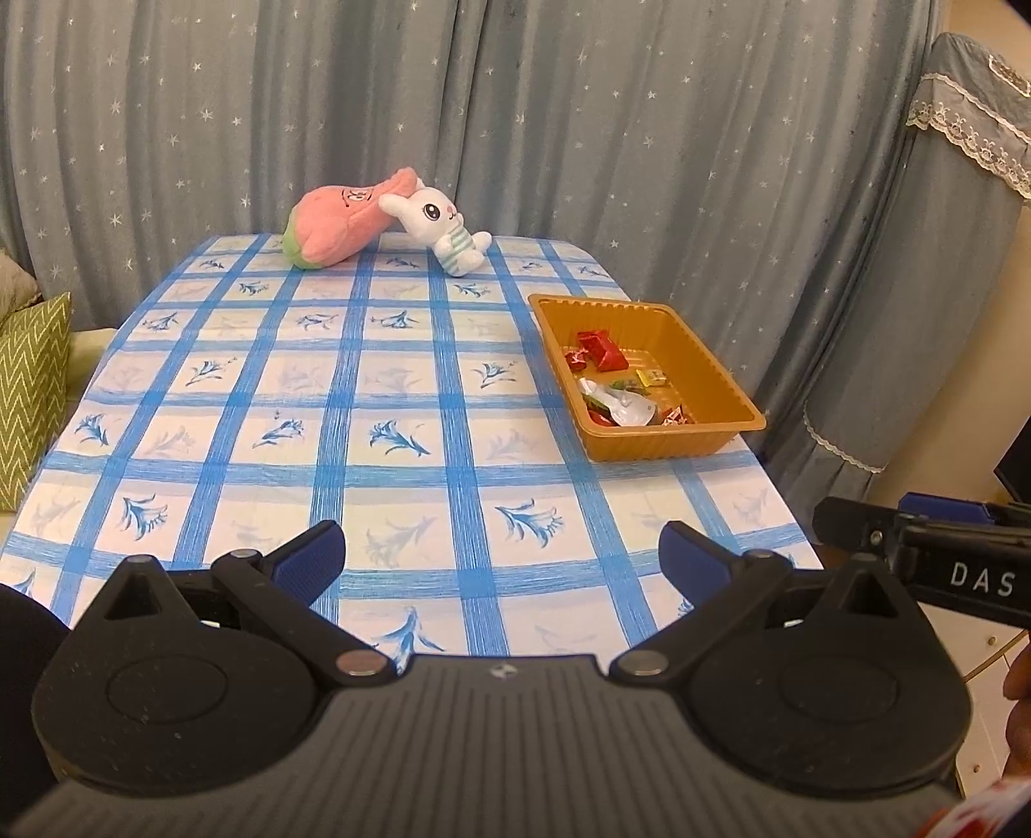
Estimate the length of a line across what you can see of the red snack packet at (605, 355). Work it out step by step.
Real size ~ 6.0 cm
Edges: (590, 331), (615, 370)
Size in pixels = sqrt((615 - 590)**2 + (370 - 331)**2) = 46 px
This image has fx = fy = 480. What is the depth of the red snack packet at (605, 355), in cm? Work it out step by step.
Depth = focal length * real size / size in pixels = 480 * 6.0 / 46 = 62.6 cm
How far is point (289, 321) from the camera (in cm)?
60.4
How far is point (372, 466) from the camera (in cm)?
43.2
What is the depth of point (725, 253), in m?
1.16
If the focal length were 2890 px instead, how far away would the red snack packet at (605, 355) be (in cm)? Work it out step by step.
Depth = focal length * real size / size in pixels = 2890 * 6.0 / 46 = 377.0 cm
